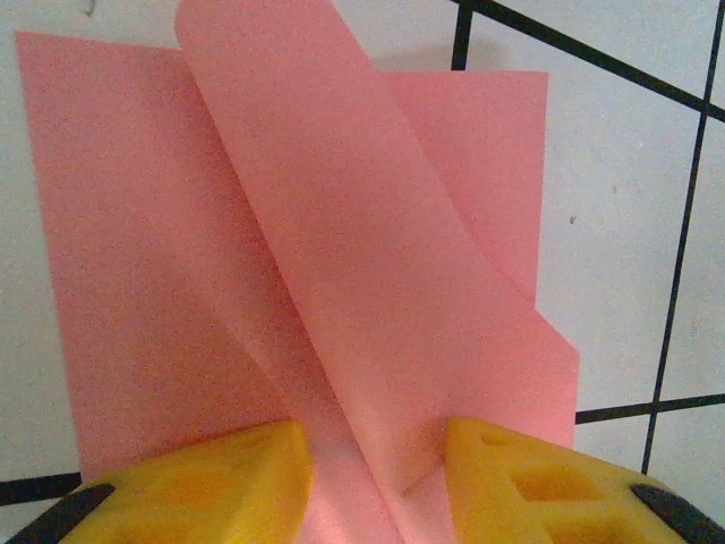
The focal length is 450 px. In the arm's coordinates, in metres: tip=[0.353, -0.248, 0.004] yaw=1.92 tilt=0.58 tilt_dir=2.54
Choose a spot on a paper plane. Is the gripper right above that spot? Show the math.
Paper plane: at (340, 261)
Spot straight below the gripper: (367, 437)
Gap right in the picture ≈ -0.007 m
Gap up in the picture ≈ 0.038 m
Picture right, in the arm's axes = (cos(yaw), sin(yaw)) = (cos(1.92), sin(1.92)) = (-0.342, 0.940)
Picture up, in the arm's axes = (-sin(yaw), cos(yaw)) = (-0.940, -0.342)
Move = gap right × picture right + gap up × picture up = -0.007 × (-0.342, 0.940) + 0.038 × (-0.940, -0.342) = (-0.033, -0.020) m
Target = tip + move = (0.353, -0.248) + (-0.033, -0.020) = (0.320, -0.268) m
Distance to move = √((-0.033)² + (-0.020)²) = 0.039 m
Lined up (within 0.02 m)? 0.039 ≥ 0.02, so no
